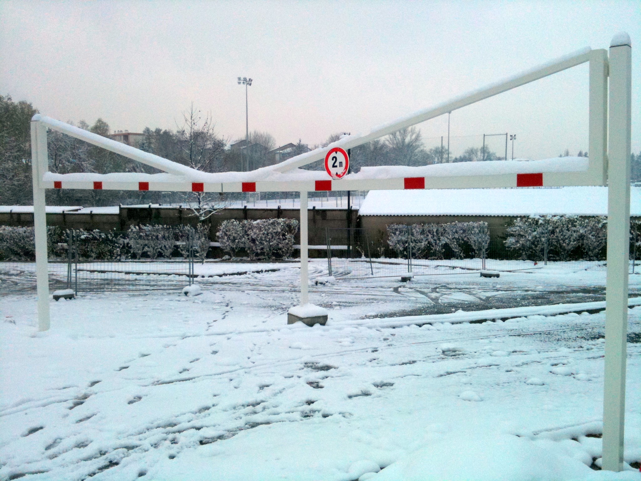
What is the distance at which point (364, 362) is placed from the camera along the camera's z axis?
636cm

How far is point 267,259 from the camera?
19312 millimetres

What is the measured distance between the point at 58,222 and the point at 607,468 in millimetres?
23351

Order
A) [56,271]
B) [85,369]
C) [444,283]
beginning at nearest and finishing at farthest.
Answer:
[85,369], [444,283], [56,271]

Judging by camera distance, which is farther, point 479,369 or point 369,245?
point 369,245

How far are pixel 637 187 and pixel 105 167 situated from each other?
74.1 ft

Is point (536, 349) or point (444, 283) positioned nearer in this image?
point (536, 349)

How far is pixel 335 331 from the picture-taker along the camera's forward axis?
7879 mm

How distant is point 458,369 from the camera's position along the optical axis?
6.07m

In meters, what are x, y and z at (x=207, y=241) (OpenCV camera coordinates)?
(-4.65, 0.03, 19.61)

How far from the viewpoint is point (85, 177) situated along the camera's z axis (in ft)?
23.7

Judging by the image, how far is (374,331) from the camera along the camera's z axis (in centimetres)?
801

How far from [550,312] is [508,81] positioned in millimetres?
6198

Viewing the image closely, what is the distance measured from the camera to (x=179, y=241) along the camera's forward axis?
19.2 meters

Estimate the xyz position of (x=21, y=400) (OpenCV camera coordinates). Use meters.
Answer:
(-3.19, 1.71, 5.08)

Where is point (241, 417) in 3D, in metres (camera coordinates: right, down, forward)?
(-0.78, 1.74, 4.66)

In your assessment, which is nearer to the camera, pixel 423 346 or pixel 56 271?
pixel 423 346

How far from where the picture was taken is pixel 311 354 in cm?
663

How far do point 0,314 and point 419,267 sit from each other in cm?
1283

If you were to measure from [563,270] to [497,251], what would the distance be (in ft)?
12.2

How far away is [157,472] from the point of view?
146 inches

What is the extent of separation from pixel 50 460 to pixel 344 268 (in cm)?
1355

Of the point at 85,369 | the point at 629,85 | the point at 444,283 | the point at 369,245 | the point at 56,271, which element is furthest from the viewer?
the point at 369,245
